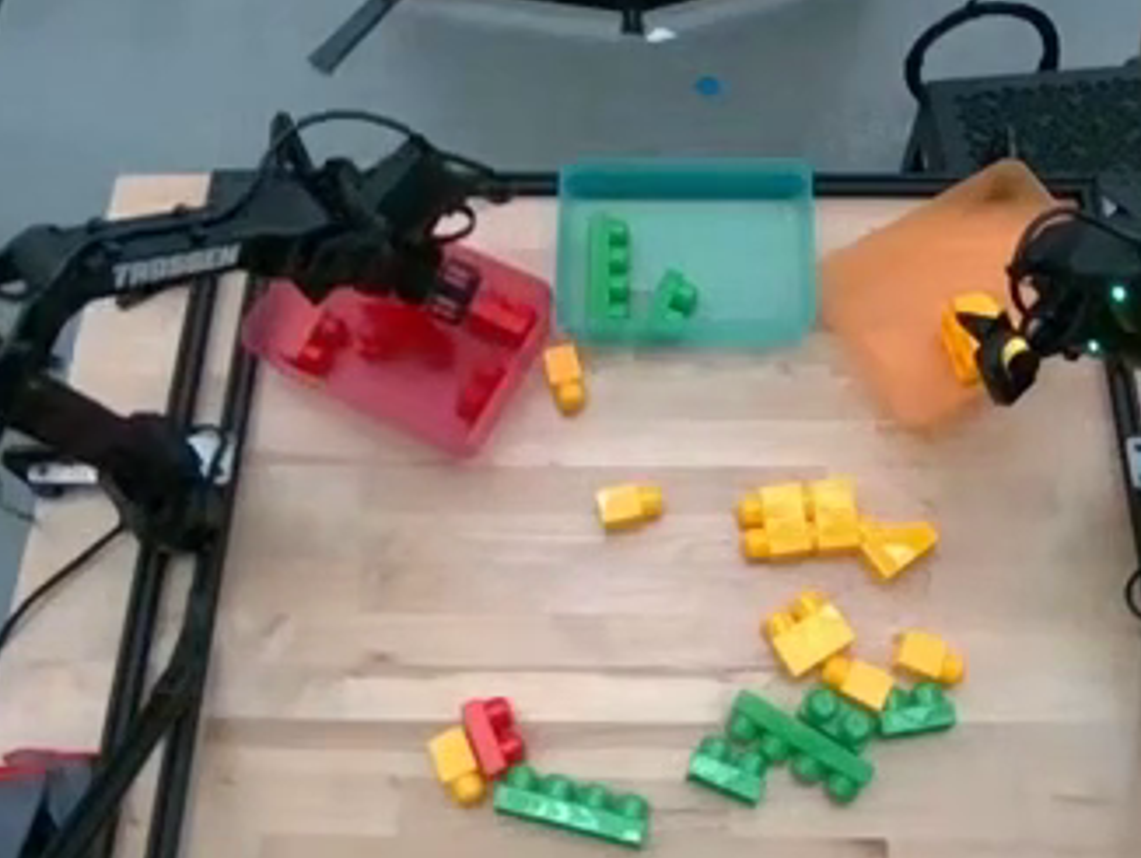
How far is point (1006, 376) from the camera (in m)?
0.854
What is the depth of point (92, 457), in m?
0.838
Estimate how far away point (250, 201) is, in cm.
80.2
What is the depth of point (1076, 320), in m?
0.848
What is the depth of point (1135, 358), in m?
0.813
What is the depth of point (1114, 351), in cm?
82.8
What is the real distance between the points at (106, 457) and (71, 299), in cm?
19.6
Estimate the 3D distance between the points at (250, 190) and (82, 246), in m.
0.134
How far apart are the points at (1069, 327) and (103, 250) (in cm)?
68.6
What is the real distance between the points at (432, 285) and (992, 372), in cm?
48.7
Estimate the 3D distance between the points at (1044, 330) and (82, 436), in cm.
73.0
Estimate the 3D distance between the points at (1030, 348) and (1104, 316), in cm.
6.3
